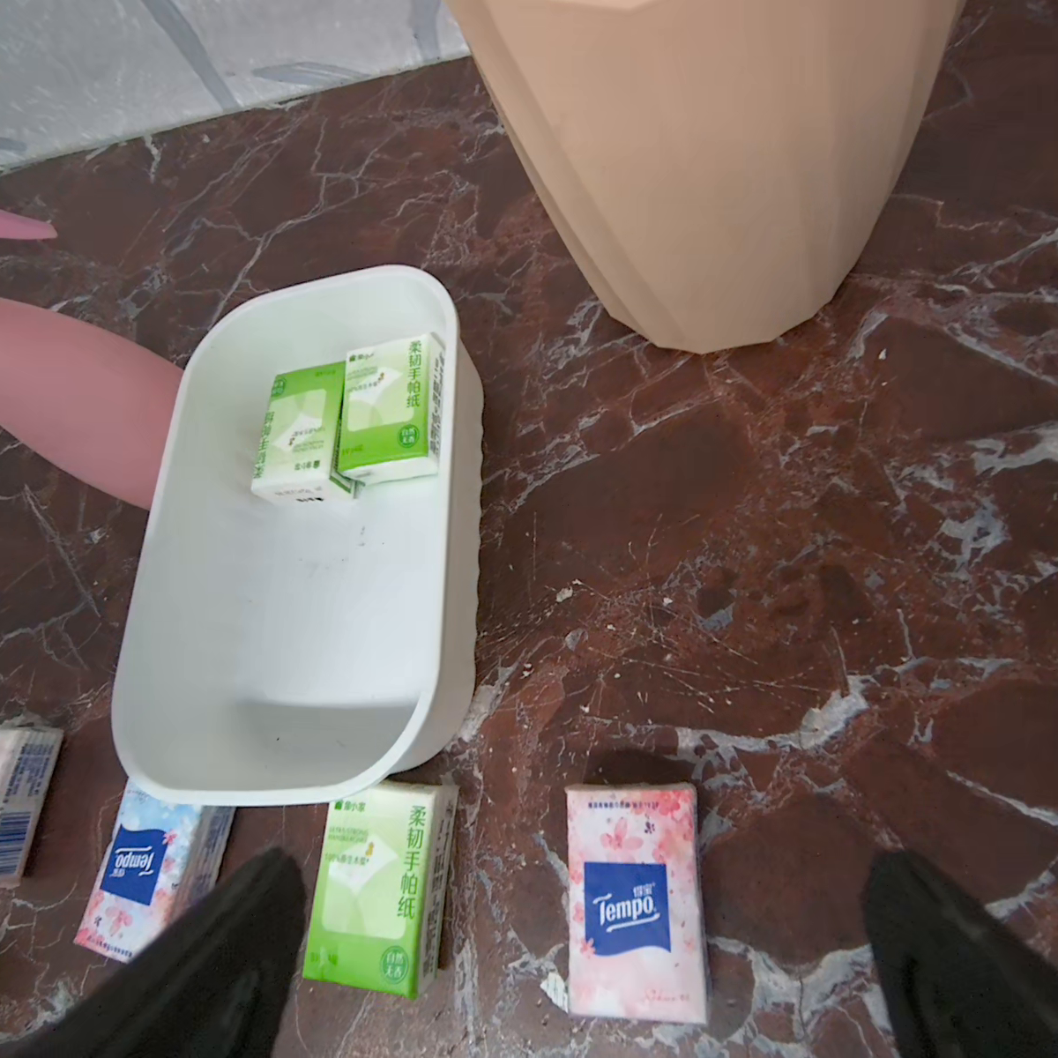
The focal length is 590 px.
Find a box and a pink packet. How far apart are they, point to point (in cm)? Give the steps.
Box: at (376, 923), depth: about 24.8 cm
Pink packet: at (634, 894), depth: about 22.8 cm
Gap across the image: about 10.8 cm
Depth gap = 24.8 - 22.8 = 2.0 cm
Total distance = sqrt(gap across the image^2 + depth gap^2) = sqrt(10.8^2 + 2.0^2) = 11.0 cm
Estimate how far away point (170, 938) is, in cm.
7.3
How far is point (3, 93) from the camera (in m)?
0.552
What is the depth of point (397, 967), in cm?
24.1
